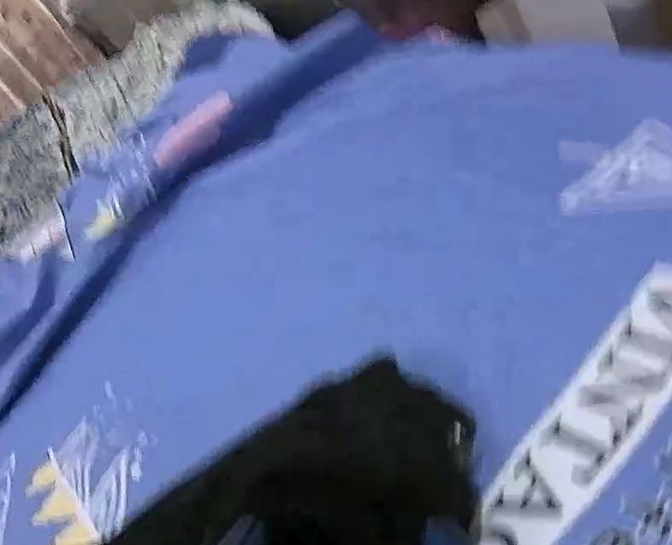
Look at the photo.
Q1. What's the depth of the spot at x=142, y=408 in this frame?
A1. That's 32.8 cm.

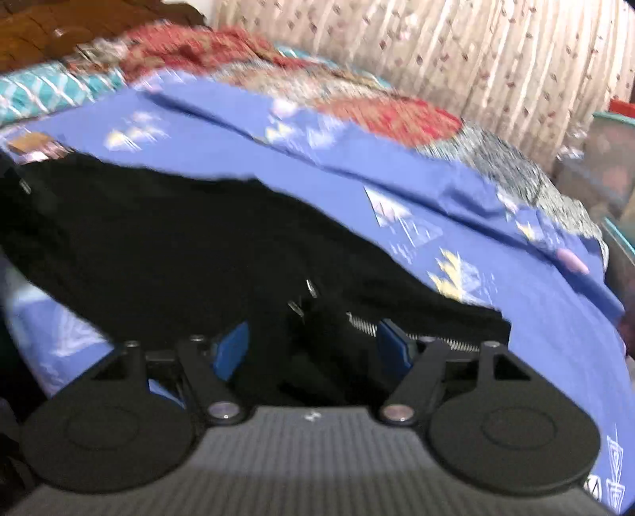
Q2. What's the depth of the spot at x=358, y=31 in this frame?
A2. That's 103.8 cm.

